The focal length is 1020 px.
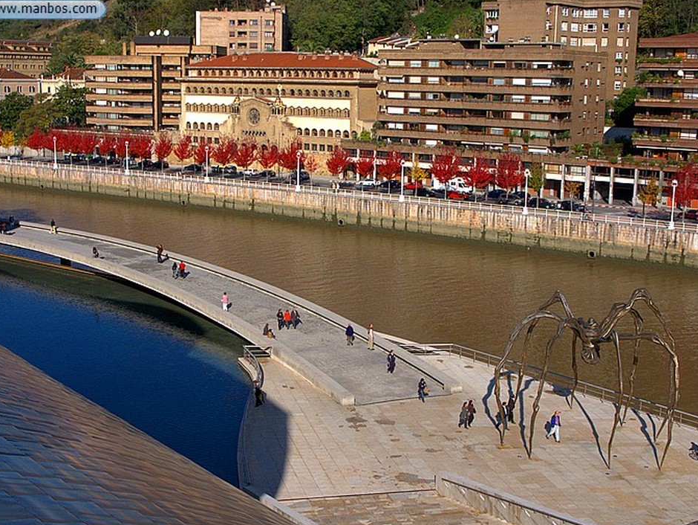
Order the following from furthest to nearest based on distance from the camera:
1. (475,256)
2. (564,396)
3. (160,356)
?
1. (475,256)
2. (160,356)
3. (564,396)

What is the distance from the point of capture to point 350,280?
199 ft

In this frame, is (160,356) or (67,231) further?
(67,231)

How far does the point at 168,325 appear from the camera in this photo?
4957 centimetres

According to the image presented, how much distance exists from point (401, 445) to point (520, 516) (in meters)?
7.23

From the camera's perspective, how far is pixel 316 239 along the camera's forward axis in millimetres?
75930

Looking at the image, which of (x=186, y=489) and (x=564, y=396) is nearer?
(x=186, y=489)

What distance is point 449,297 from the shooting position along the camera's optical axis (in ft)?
185

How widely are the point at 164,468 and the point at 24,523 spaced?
702cm

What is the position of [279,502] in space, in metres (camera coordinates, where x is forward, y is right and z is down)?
(25.75, -1.75, 6.04)

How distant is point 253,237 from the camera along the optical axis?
2997 inches

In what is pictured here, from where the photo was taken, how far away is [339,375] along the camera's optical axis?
37658 millimetres

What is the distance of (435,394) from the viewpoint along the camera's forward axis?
35.9 m

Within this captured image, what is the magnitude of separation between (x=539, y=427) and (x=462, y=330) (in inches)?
653

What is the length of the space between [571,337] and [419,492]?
22.2 meters

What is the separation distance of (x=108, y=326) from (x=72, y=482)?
34.6 metres

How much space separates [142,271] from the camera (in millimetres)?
54850

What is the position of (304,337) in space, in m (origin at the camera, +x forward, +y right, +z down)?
(42.65, -1.84, 3.11)

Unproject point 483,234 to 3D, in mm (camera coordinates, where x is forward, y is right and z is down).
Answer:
(75378, 9910, -2046)

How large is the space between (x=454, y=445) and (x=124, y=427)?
39.0 feet

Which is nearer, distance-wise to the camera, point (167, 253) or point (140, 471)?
point (140, 471)

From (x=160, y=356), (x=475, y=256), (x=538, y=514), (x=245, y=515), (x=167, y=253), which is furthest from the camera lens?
(x=475, y=256)

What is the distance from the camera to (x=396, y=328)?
49945 millimetres
